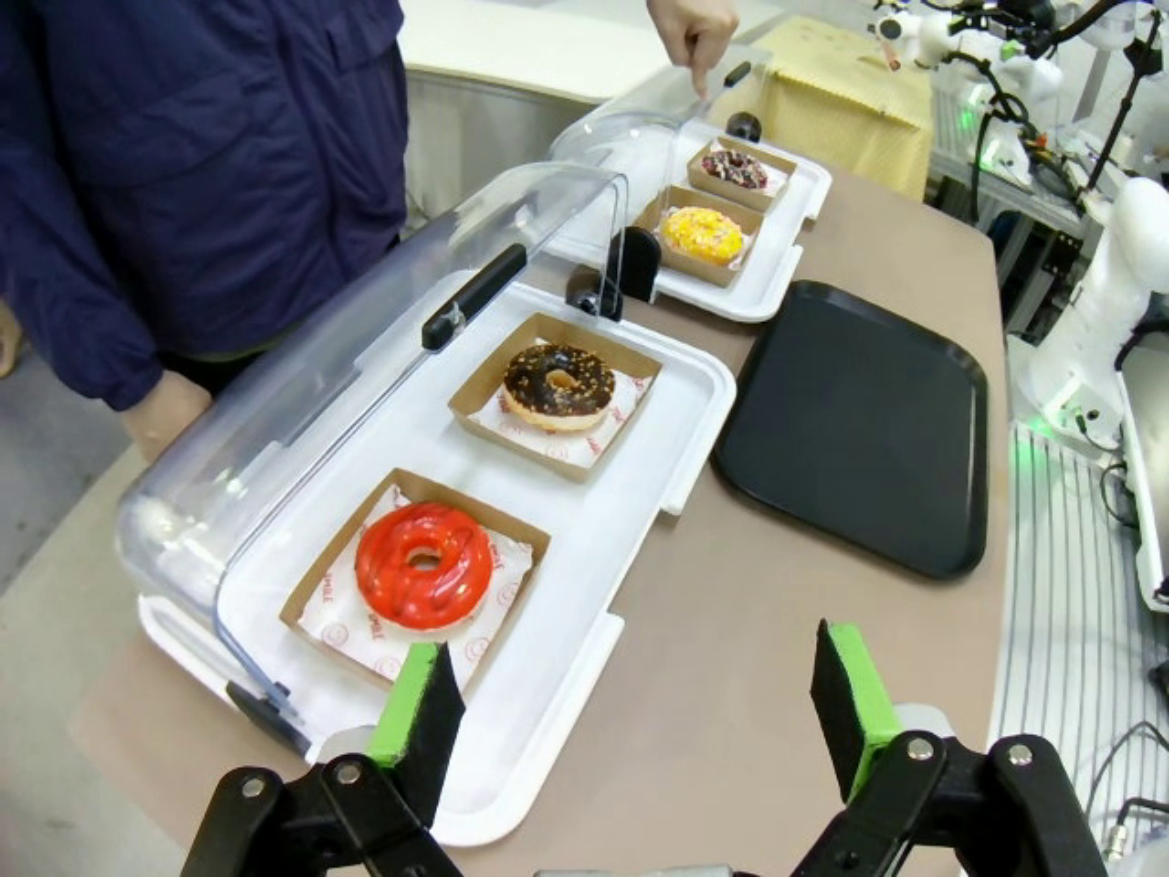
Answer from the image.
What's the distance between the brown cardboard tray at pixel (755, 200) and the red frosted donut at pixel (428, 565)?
approximately 0.665m

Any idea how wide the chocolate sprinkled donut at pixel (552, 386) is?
approximately 0.092m

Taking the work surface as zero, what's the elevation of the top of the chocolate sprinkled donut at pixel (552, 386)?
approximately 0.032m

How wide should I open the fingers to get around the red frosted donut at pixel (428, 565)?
approximately 0.089m

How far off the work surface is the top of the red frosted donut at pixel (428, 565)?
approximately 0.043m

